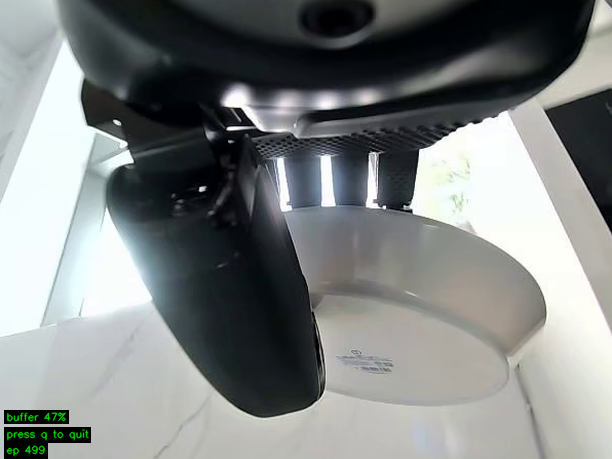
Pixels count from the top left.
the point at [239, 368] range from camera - 75 mm
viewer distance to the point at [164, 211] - 56 mm
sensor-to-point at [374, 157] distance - 142 mm
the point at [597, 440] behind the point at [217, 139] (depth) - 313 mm
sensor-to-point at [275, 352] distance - 76 mm
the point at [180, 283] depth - 62 mm
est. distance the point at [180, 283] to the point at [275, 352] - 30 mm
